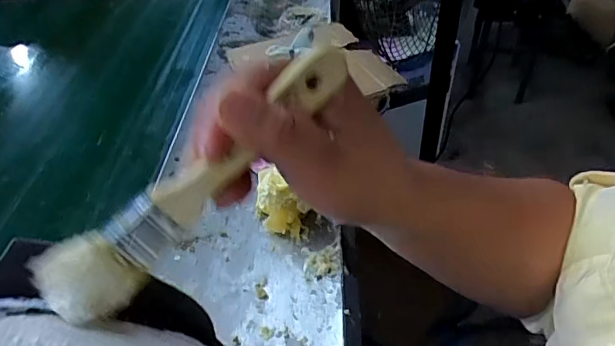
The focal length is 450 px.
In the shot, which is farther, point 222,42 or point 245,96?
point 222,42

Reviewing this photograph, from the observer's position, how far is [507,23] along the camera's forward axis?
2.15 metres

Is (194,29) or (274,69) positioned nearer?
(274,69)

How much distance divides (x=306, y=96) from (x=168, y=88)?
2.429 feet

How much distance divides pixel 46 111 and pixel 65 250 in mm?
815

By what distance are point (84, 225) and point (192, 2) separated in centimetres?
83.1

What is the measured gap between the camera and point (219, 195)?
20.2cm

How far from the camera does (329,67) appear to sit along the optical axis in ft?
0.63

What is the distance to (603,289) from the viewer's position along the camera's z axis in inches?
9.27

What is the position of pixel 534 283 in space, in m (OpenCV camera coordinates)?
(0.150, 0.074, 0.298)

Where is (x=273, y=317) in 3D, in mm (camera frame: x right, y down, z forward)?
(-33, 139, 435)

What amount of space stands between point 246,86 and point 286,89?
17 millimetres

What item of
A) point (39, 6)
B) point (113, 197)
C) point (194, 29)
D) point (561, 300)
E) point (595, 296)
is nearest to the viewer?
point (595, 296)

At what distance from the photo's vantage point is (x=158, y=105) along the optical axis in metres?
0.85

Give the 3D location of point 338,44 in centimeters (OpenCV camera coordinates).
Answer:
(5.7, -24.1, 84.4)

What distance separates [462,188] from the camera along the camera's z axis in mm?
268

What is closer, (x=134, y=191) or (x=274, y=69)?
(x=274, y=69)

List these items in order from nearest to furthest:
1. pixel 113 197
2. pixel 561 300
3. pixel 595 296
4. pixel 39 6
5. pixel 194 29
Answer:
pixel 595 296 → pixel 561 300 → pixel 113 197 → pixel 194 29 → pixel 39 6

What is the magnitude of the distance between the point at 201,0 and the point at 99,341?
1.21 m

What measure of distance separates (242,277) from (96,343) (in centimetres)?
29.9

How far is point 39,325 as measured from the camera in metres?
0.18

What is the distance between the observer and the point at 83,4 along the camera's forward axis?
3.979 ft

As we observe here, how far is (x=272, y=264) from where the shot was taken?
47.8cm
